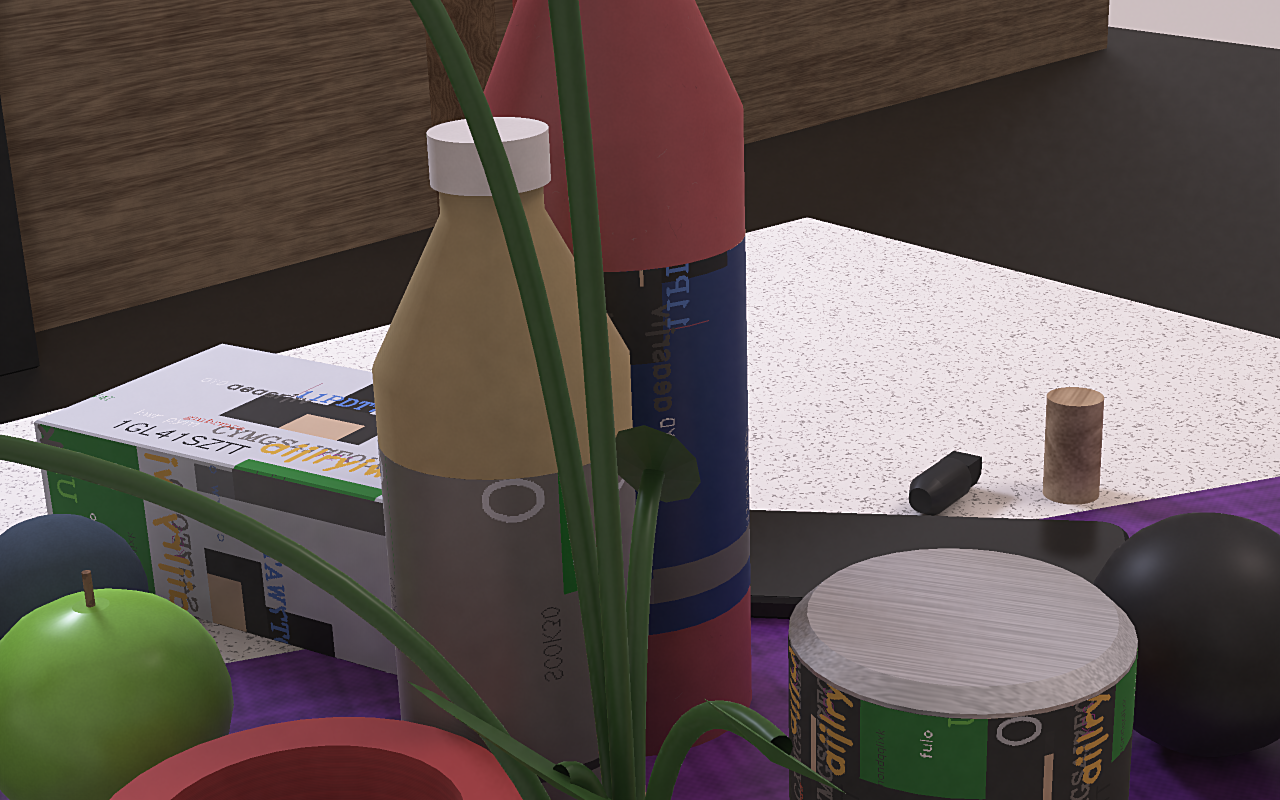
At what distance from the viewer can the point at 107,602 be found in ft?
1.773

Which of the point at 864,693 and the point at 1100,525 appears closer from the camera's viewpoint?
the point at 864,693

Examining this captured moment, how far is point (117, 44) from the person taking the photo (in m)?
3.349

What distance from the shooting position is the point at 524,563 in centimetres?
48.4

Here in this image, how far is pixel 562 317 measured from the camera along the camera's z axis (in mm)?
478

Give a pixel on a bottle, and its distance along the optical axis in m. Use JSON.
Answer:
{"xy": [489, 460], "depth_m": 0.474}

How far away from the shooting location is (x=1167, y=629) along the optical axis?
0.537m

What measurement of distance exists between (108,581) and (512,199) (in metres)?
0.364

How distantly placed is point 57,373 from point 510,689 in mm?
2808

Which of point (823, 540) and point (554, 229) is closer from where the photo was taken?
point (554, 229)

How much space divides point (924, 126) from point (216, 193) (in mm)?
1851

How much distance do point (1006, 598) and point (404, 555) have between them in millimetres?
158

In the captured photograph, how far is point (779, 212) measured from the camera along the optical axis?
3.957 meters

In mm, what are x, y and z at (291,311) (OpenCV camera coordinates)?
(-613, -156, 3427)

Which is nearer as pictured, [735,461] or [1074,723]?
[1074,723]

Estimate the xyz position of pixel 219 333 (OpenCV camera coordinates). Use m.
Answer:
(-0.717, -0.113, 3.321)

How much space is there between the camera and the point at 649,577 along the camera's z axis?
327mm

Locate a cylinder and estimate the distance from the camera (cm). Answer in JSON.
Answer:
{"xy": [1073, 445], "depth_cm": 73.6}

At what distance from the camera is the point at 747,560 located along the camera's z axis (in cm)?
58.8
